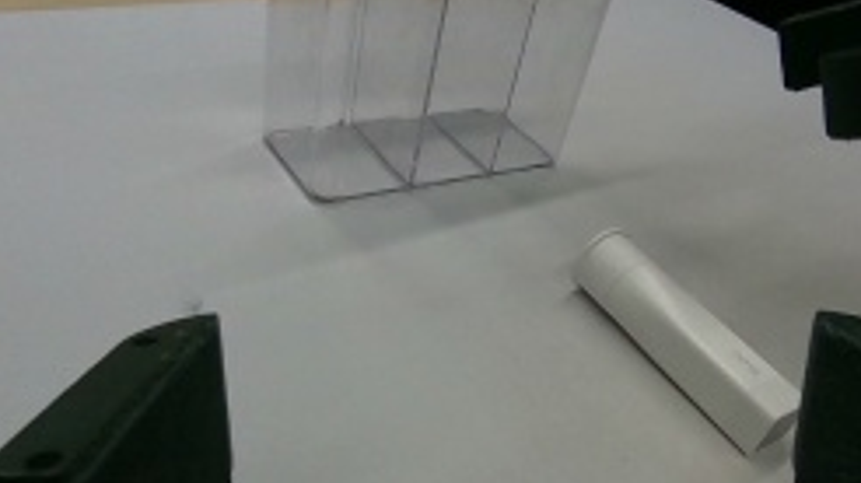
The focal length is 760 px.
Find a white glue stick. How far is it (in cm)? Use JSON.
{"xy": [740, 393], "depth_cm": 23.1}
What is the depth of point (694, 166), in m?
0.39
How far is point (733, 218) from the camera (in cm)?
35.6
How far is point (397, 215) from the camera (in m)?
0.30
